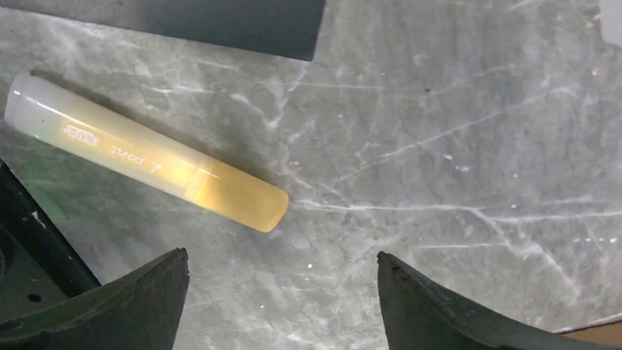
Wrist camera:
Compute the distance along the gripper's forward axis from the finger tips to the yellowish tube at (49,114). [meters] 0.037 meters.
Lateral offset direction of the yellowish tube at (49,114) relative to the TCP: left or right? Left.
